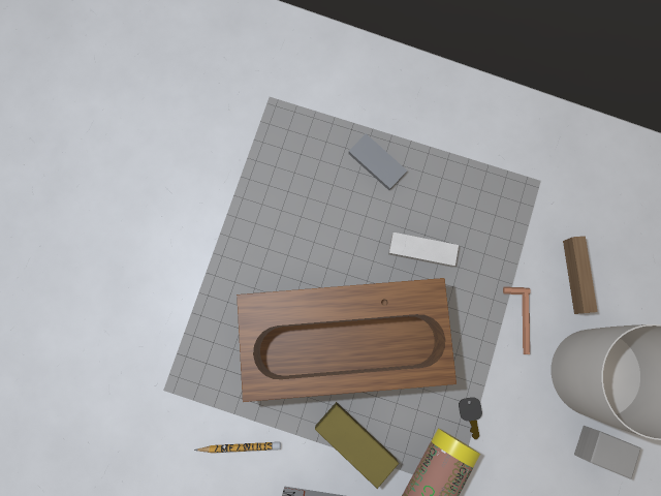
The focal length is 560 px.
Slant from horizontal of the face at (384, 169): 0 deg
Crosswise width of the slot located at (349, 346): 5 centimetres
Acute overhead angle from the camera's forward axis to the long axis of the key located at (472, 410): 10 deg
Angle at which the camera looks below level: 81 deg
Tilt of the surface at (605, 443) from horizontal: 0 deg
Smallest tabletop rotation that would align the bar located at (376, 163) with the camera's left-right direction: 43 deg
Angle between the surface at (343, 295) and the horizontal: 0 deg
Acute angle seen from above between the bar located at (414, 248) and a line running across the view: 11 deg
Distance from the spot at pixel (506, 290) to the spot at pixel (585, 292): 8 centimetres
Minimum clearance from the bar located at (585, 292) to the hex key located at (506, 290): 5 centimetres
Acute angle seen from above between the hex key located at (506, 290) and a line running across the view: 88 deg
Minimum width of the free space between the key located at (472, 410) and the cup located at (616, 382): 8 centimetres
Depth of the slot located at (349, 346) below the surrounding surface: 6 centimetres
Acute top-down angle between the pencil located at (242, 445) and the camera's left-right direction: 3 deg
